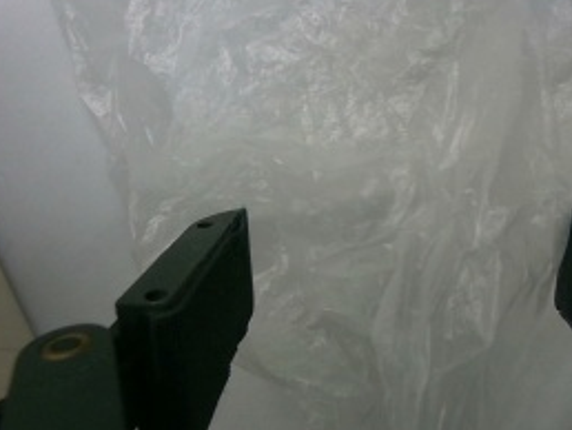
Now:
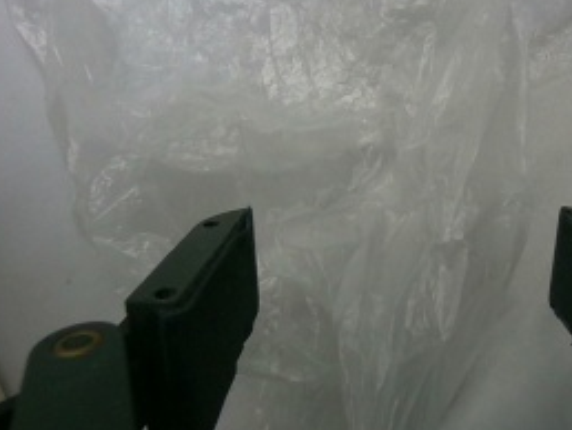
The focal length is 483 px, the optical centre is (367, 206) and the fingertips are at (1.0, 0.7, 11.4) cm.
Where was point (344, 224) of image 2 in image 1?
[383, 254]
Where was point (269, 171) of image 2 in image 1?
[307, 211]
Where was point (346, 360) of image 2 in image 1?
[386, 374]
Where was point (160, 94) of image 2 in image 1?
[209, 146]
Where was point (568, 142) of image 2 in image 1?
out of view
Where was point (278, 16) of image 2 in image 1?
[313, 68]
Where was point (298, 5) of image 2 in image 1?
[330, 56]
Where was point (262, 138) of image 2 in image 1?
[300, 179]
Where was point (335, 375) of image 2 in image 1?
[379, 392]
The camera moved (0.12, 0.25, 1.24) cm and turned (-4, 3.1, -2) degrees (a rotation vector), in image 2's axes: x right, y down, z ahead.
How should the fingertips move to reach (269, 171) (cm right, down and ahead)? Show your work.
In image 1: (307, 211)
Lens distortion: small
With the camera's turn undone = (307, 211) rotated by (4, -3.1, 2) degrees = (281, 175)
Parallax in x = 281 - 269 = 12 px
Pixels from centre = 281 - 367 = -86 px
Depth = (focal length · move right - pixels from centre · move ahead) / parallax = (483 · 0.12 - (-86) · 1.24) / 12 = (57.96 - (-106.64)) / 12 = 164.6 / 12 = 13.7 cm
Right of the camera = (x - centre x) · depth / focal length = (269 - 367) · 13.7 / 483 = -2.8 cm
Down from the camera = (y - centre y) · depth / focal length = (171 - 206) · 13.7 / 483 = -1.0 cm
Offset = (right, down, depth) - fingertips = (-2.8, -1.0, 13.7) - (1.0, 0.7, 11.4) = (-3.8, -1.7, 2.3) cm
Would closing now pinch that exact spot? no
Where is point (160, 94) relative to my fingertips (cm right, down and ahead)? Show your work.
In image 1: (209, 146)
Lens distortion: small
With the camera's turn undone = (209, 146) rotated by (4, -3.1, 2) degrees = (180, 104)
Parallax in x = 180 - 160 = 20 px
Pixels from centre = 180 - 367 = -187 px
Depth = (focal length · move right - pixels from centre · move ahead) / parallax = (483 · 0.12 - (-187) · 1.24) / 20 = (57.96 - (-231.88)) / 20 = 289.84 / 20 = 14.5 cm
Right of the camera = (x - centre x) · depth / focal length = (160 - 367) · 14.5 / 483 = -6.2 cm
Down from the camera = (y - centre y) · depth / focal length = (94 - 206) · 14.5 / 483 = -3.4 cm
Offset = (right, down, depth) - fingertips = (-6.2, -3.4, 14.5) - (1.0, 0.7, 11.4) = (-7.2, -4.1, 3.1) cm
Would closing now pinch that exact spot? no
